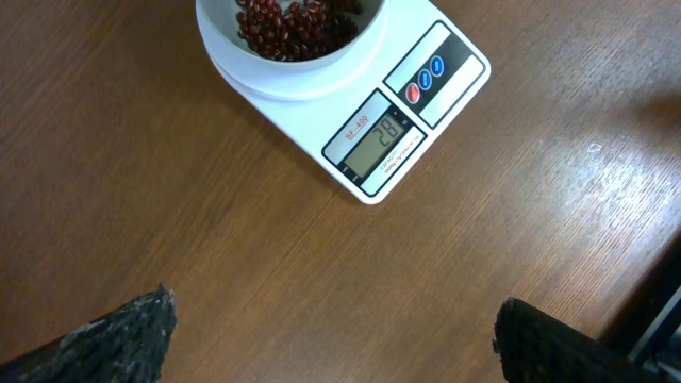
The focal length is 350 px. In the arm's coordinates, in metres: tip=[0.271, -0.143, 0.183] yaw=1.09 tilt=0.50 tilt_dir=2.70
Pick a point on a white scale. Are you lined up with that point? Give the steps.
White scale: pixel (365, 110)
Where the gripper would land: (345, 242)
Error right in the picture ≈ 0.015 m
Error up in the picture ≈ 0.106 m
Picture right, in the arm's axes = (cos(yaw), sin(yaw)) = (cos(1.09), sin(1.09)) = (0.462, 0.887)
Picture up, in the arm's axes = (-sin(yaw), cos(yaw)) = (-0.887, 0.462)
Move = error right * picture right + error up * picture up = 0.015 * (0.462, 0.887) + 0.106 * (-0.887, 0.462) = (-0.087, 0.062) m
Target = tip + move = (0.271, -0.143) + (-0.087, 0.062) = (0.184, -0.081) m
Length of the move = sqrt((-0.087)^2 + 0.062^2) = 0.107 m
Lined up (within 0.02 m)? 0.107 >= 0.02, so no
